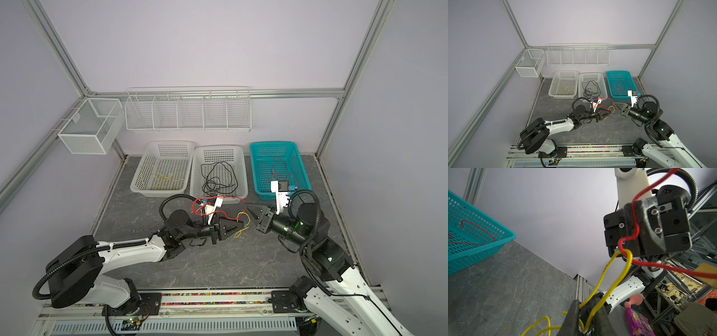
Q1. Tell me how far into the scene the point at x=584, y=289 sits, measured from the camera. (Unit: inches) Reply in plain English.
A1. Depth: 23.5 inches.

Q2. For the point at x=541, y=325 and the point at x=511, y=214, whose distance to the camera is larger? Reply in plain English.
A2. That's the point at x=511, y=214.

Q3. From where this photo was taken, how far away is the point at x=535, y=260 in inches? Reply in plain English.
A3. Its depth is about 20.5 inches.

